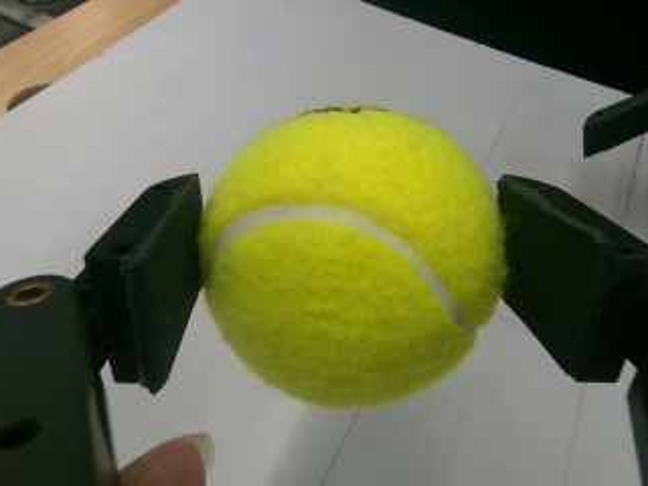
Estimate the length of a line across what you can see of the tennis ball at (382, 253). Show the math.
Real span ≈ 5.4 cm
Edges: (204, 267), (503, 244)
Span in the image = √((503 - 204)² + (267 - 244)²) = 300 px
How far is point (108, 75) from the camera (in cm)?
33.2
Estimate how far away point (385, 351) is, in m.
0.070
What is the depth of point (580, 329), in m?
0.076
